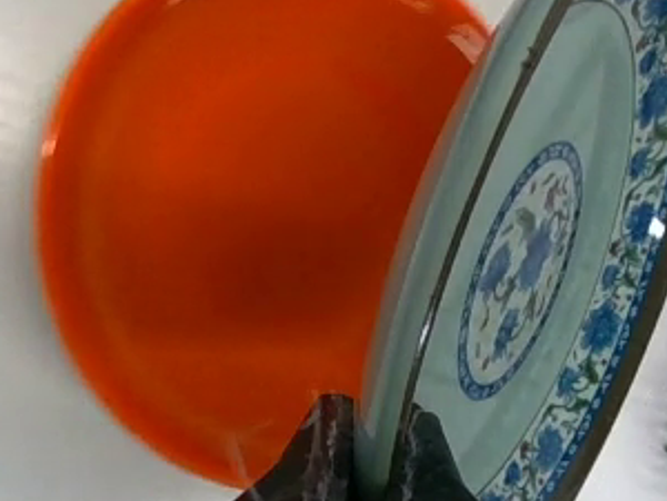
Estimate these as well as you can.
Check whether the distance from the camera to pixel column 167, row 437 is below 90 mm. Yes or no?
no

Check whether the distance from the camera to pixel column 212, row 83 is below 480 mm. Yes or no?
yes

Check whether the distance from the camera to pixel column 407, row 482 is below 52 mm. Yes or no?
no

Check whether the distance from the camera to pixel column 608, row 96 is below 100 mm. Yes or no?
no

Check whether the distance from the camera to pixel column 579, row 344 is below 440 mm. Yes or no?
yes

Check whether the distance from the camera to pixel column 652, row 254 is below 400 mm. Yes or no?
yes

